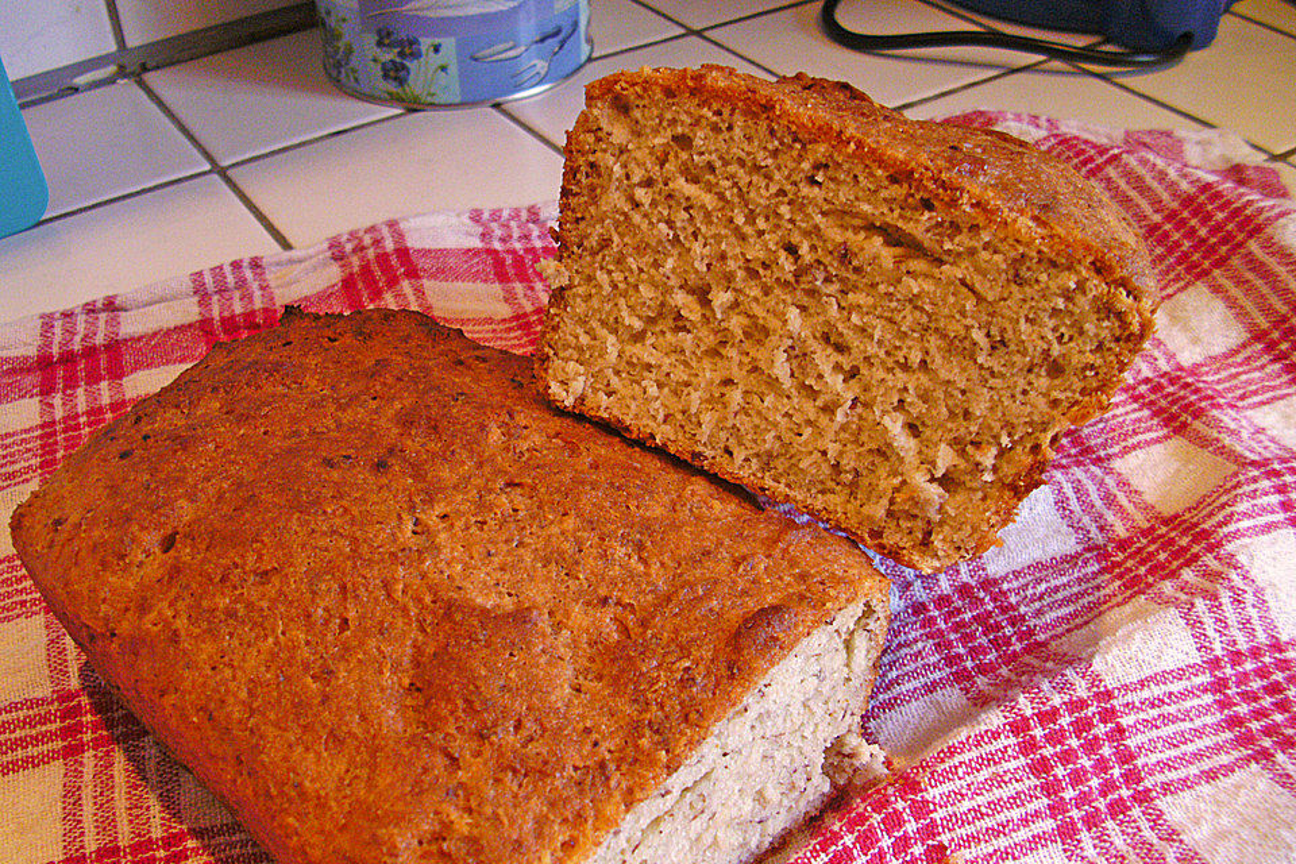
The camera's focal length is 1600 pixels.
please estimate depth for the bread loaf at (834, 299)
Answer in m.
0.288

